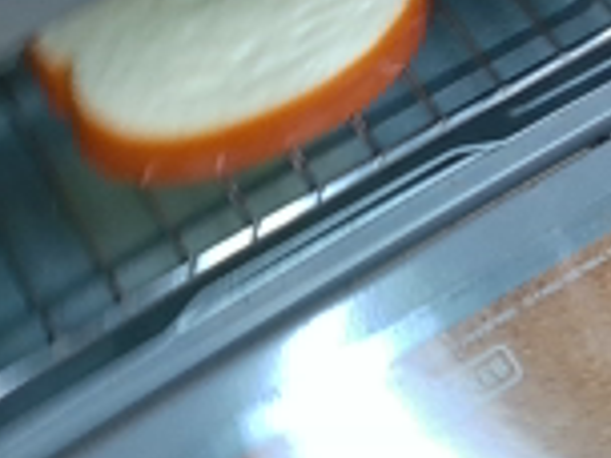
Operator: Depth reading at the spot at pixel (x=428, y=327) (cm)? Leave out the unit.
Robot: 35.6
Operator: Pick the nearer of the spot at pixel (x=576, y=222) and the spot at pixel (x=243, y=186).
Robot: spot at pixel (x=243, y=186)
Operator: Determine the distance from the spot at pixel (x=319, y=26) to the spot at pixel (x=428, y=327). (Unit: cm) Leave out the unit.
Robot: 10.5
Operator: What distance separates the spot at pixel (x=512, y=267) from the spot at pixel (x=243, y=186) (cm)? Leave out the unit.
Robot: 9.8
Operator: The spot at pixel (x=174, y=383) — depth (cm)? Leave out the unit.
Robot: 33.8
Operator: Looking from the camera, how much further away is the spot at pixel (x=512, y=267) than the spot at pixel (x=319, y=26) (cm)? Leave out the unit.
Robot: 7.2
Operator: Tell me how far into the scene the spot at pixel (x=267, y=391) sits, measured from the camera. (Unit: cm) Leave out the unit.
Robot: 34.4
